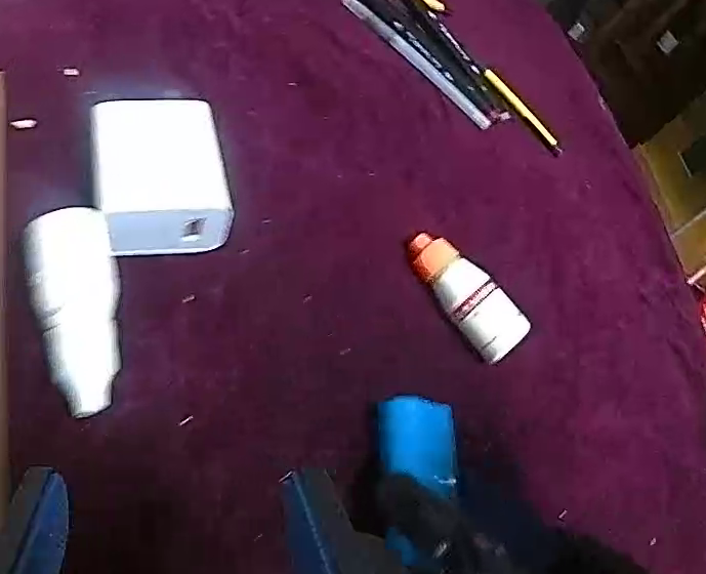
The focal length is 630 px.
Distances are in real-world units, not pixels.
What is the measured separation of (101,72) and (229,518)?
0.20 m

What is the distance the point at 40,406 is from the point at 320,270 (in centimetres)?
13.7

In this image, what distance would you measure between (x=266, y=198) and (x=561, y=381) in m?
0.20

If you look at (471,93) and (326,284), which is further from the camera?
(471,93)

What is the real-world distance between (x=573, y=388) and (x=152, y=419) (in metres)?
0.25

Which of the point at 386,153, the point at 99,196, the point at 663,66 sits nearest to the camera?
the point at 99,196

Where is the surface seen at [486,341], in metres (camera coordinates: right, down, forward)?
(0.064, 0.025, 0.296)

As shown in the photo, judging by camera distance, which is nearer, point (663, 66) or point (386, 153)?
point (386, 153)

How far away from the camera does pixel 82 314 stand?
182 millimetres

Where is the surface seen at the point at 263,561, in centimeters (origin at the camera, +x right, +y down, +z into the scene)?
(-2.6, 8.9, 19.1)

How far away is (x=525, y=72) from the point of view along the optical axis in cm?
59.9

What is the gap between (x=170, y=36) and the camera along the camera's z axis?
1.005 feet

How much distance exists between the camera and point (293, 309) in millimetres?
255

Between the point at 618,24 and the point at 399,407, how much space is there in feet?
11.62

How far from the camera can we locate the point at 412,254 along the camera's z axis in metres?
0.32

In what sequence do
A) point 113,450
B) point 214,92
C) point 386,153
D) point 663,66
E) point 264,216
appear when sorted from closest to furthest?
point 113,450
point 264,216
point 214,92
point 386,153
point 663,66

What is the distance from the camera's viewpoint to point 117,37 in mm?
283

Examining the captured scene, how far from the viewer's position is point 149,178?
210 millimetres

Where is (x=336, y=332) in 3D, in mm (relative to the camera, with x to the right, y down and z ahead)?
(-7, 19, 262)

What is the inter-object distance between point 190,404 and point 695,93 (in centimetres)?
333.8

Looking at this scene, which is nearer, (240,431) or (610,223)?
(240,431)

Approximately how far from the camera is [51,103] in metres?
0.24

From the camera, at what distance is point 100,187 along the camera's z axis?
0.20 metres
